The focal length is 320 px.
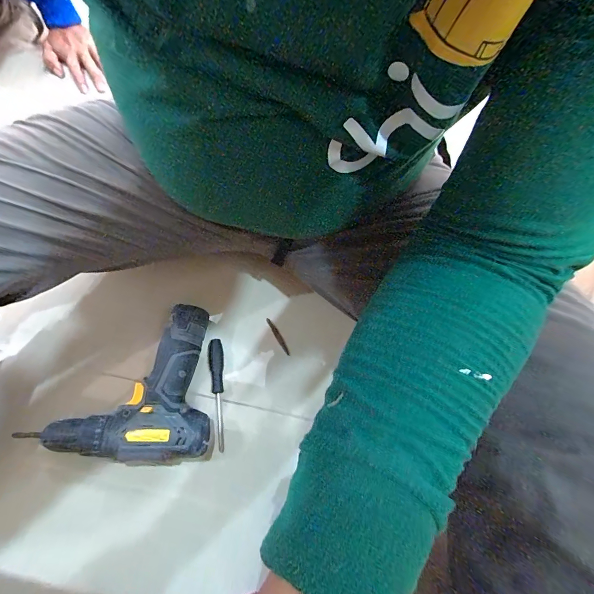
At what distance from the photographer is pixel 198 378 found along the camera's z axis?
0.437 m

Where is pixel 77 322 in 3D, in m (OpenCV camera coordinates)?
(-0.319, 0.037, 0.460)

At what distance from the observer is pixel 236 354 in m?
0.450

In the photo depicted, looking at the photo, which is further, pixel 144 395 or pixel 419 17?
pixel 144 395

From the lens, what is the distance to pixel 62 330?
45.1 centimetres

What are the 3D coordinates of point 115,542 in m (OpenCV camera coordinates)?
(-0.210, 0.283, 0.364)

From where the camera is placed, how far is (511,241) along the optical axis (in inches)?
7.49

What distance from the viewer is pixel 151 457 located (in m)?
0.365

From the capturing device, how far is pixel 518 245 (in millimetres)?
189

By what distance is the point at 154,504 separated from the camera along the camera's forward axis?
15.15 inches

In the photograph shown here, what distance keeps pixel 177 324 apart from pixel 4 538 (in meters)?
0.292

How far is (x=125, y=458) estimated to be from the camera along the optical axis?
0.361m

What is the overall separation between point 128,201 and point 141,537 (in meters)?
0.383

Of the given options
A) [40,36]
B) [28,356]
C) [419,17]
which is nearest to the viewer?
[419,17]

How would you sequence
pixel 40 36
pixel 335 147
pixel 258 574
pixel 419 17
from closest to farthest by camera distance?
pixel 419 17, pixel 335 147, pixel 258 574, pixel 40 36

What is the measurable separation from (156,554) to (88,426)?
0.164 metres

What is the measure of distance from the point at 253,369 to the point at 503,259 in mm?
334

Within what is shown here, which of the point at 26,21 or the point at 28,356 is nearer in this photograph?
the point at 28,356

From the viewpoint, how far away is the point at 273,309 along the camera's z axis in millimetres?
476

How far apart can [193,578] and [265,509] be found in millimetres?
97

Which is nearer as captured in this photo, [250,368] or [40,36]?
[250,368]

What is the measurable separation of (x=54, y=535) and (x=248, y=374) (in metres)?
0.278

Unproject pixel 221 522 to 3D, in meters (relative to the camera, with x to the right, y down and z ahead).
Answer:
(-0.088, 0.262, 0.369)
